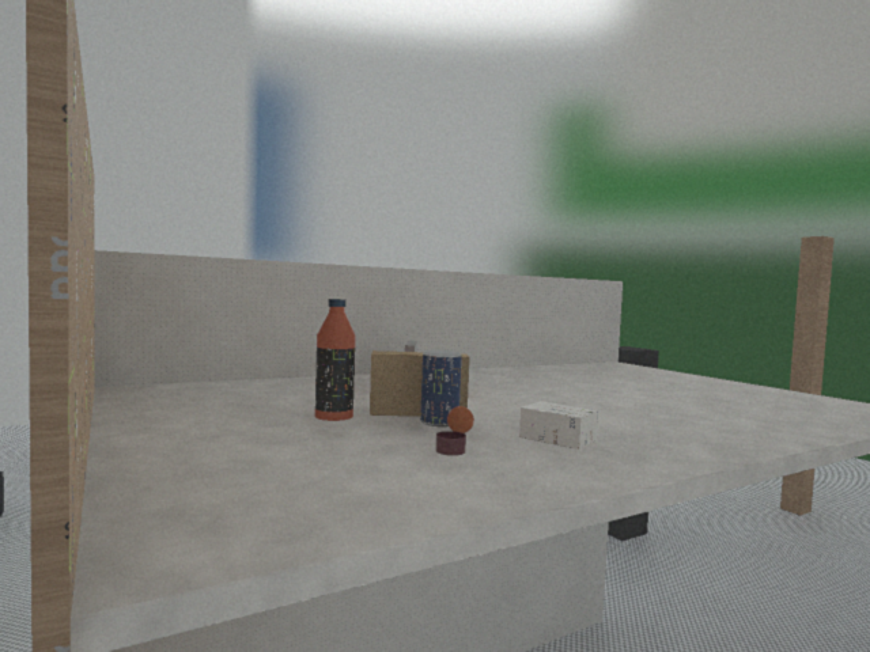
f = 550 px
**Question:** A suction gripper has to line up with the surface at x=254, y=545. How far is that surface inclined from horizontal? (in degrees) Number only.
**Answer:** 0

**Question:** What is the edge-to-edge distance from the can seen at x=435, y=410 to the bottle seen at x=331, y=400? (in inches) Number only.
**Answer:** 4.7

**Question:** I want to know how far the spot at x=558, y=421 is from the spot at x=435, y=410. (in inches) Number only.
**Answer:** 7.9

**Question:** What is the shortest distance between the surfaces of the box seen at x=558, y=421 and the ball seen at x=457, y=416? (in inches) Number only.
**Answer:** 2.8

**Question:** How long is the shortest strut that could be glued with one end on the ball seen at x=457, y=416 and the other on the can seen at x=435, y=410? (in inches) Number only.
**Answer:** 0.7

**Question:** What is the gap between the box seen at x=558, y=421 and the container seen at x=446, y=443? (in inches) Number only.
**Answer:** 4.8

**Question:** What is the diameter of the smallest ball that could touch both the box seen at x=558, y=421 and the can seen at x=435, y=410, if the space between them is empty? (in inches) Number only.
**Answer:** 4.5

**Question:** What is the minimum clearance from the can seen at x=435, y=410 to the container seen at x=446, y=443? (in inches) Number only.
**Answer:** 4.4

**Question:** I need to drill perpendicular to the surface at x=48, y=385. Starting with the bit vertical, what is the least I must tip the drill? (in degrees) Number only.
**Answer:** 90

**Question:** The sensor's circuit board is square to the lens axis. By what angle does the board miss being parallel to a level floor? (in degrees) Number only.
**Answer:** 86

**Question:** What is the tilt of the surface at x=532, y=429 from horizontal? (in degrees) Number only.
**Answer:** 90

